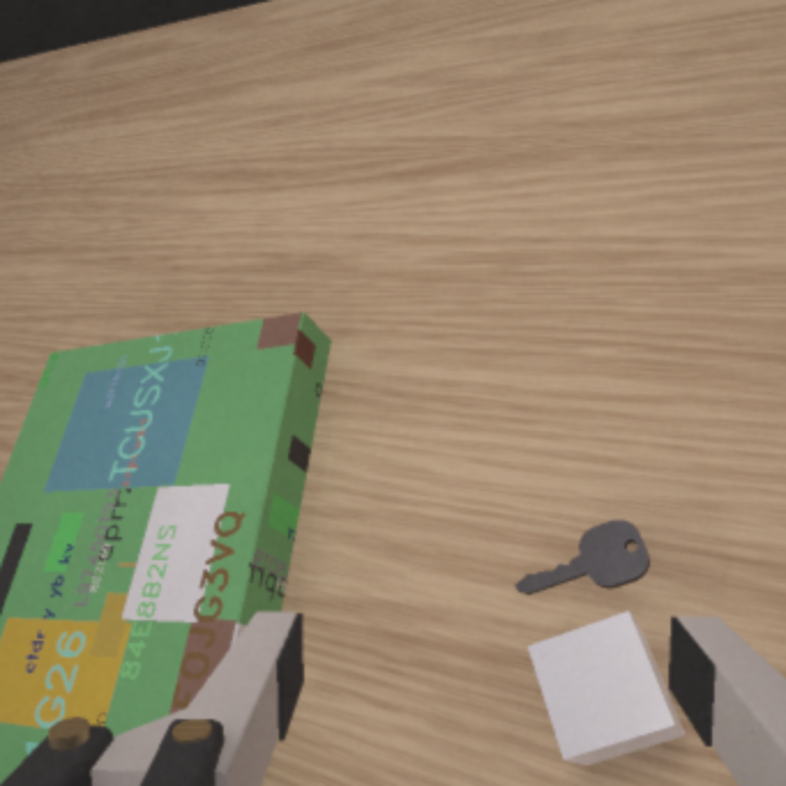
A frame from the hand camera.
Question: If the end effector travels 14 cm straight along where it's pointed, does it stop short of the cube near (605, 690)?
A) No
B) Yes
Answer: A) No

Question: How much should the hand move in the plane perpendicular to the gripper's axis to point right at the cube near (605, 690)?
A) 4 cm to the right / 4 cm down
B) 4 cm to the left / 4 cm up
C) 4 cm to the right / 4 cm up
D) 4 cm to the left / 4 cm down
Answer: A) 4 cm to the right / 4 cm down

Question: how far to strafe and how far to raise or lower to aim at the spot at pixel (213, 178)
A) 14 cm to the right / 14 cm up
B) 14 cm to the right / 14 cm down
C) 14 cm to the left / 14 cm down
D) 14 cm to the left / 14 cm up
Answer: D) 14 cm to the left / 14 cm up

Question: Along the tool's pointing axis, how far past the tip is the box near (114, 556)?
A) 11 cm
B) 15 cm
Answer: B) 15 cm

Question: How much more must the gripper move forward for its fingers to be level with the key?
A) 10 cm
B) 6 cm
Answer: A) 10 cm

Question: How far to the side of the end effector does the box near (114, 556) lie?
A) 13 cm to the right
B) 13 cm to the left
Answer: B) 13 cm to the left

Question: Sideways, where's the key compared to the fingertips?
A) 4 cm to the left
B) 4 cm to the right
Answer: B) 4 cm to the right

